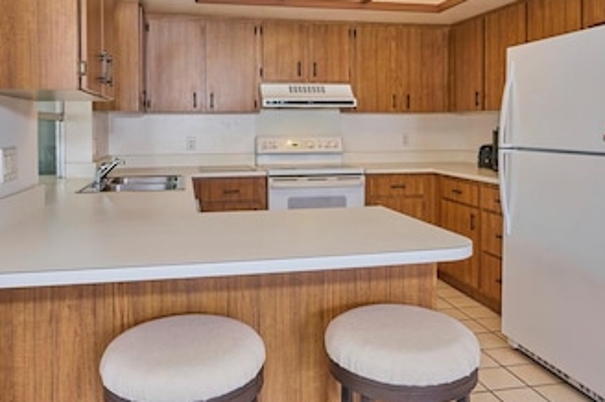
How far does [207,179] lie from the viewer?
3990 mm

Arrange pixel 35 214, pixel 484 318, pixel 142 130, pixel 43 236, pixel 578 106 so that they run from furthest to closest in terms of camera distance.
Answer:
1. pixel 142 130
2. pixel 484 318
3. pixel 578 106
4. pixel 35 214
5. pixel 43 236

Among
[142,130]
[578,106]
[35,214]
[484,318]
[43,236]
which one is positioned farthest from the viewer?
[142,130]

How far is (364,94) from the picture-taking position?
4.59 m

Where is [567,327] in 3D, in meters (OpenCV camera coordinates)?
(1.26, 0.58, 2.64)

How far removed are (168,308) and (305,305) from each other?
40 cm

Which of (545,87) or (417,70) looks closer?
(545,87)

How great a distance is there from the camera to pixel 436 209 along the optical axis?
441 centimetres

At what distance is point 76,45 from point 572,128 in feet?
7.17

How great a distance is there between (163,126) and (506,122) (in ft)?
9.30

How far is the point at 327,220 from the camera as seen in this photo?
5.77ft

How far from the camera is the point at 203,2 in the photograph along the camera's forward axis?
3711mm

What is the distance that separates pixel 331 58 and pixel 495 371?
2757 millimetres

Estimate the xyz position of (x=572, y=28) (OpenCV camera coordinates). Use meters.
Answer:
(1.66, -1.07, 3.13)

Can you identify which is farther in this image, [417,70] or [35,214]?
[417,70]

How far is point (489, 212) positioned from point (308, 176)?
53.5 inches

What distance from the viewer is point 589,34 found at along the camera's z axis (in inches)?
91.6

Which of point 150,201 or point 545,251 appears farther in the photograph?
point 545,251

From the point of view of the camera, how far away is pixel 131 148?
174 inches

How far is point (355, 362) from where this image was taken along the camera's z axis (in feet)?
4.29

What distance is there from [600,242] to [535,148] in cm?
59

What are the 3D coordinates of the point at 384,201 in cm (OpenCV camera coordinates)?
(67, -2, 437)

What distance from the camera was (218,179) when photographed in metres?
4.01
